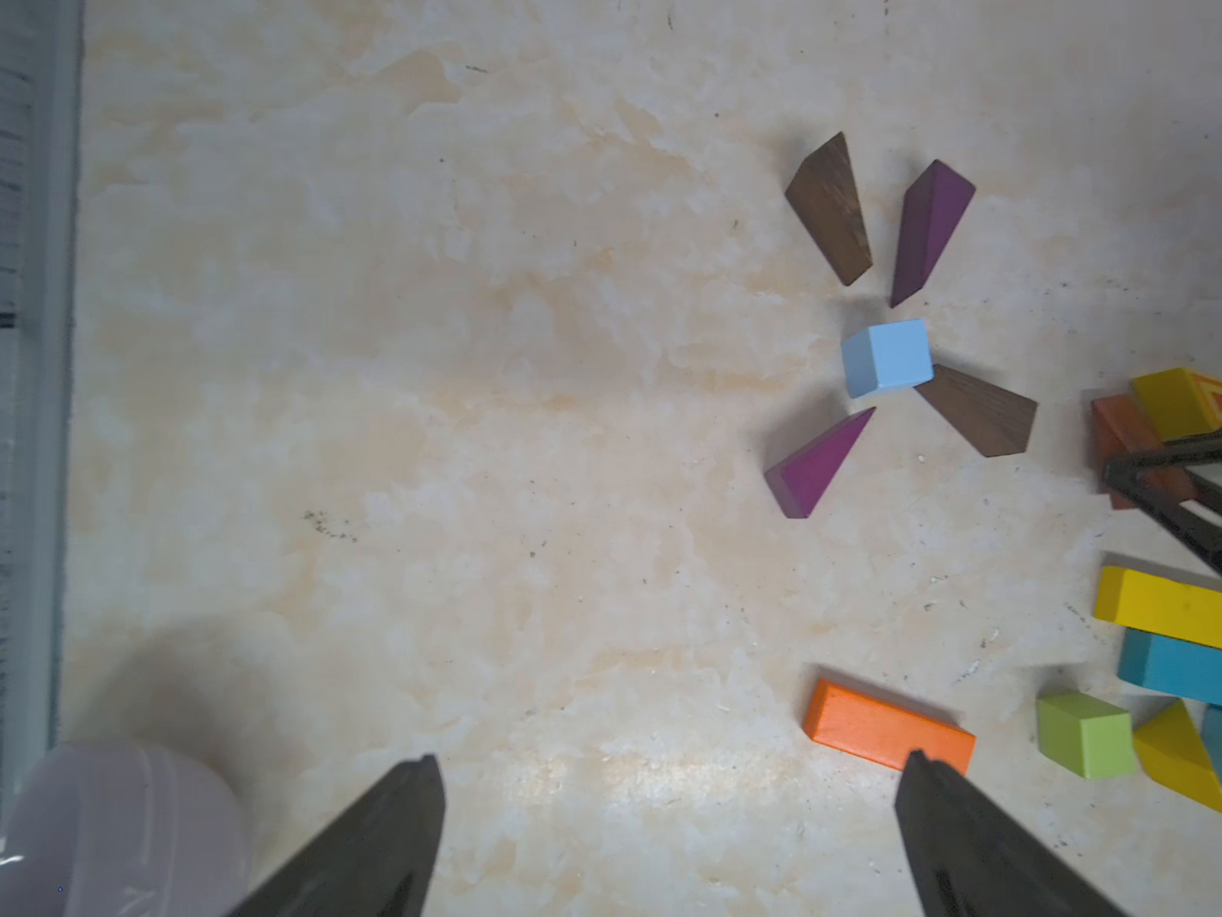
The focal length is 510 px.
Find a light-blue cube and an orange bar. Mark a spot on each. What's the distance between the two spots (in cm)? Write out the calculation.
Light-blue cube: at (885, 354), depth ≈ 25.5 cm
Orange bar: at (855, 724), depth ≈ 26.5 cm
Offset across the image ≈ 17.6 cm
Depth offset = 26.5 - 25.5 = 1.0 cm
Total distance = sqrt(offset across the image^2 + depth offset^2) = sqrt(17.6^2 + 1.0^2) = 17.6 cm
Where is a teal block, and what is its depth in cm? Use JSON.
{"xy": [1175, 666], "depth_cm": 28.3}
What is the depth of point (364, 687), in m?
0.25
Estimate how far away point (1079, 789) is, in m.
0.29
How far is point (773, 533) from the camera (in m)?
0.28
